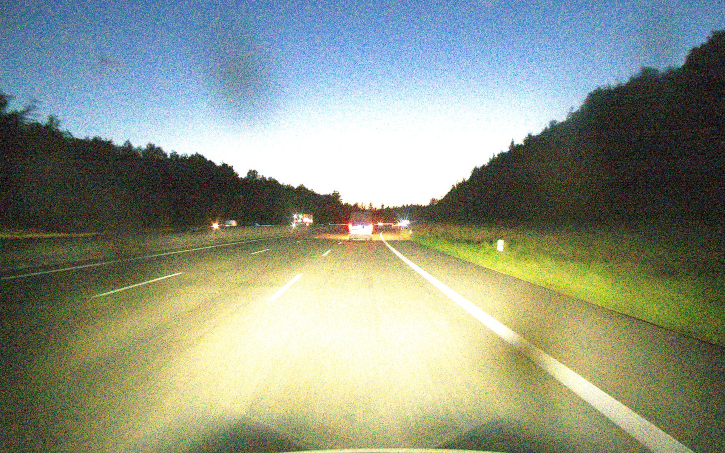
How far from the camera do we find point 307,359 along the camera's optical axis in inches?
273

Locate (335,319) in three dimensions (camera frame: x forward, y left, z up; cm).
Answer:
(989, 54, -150)

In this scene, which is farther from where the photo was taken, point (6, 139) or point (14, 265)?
point (6, 139)

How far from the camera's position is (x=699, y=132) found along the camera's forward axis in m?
28.3

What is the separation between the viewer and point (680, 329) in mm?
9466

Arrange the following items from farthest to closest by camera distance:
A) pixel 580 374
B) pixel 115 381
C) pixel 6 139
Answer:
pixel 6 139 > pixel 580 374 > pixel 115 381

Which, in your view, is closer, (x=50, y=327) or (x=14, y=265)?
(x=50, y=327)

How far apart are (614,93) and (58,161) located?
213ft

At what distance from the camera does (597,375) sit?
6.38 meters

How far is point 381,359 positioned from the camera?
704 centimetres

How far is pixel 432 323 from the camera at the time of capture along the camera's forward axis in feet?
31.5

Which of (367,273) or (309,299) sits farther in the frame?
(367,273)

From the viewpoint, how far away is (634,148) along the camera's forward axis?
1398 inches

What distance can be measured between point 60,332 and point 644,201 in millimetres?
20605

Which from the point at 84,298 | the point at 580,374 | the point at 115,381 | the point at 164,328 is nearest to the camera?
the point at 115,381

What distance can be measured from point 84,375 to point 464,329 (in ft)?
17.1

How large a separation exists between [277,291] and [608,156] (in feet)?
104

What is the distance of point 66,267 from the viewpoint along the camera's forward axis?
19.9m

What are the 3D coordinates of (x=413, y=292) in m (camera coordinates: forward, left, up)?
(13.95, -1.03, -1.53)

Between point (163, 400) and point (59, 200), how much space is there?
68.8 m

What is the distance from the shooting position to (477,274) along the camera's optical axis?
1939 cm

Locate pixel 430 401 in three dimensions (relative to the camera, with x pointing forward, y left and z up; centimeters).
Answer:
(535, -54, -150)

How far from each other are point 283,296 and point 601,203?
18908 millimetres
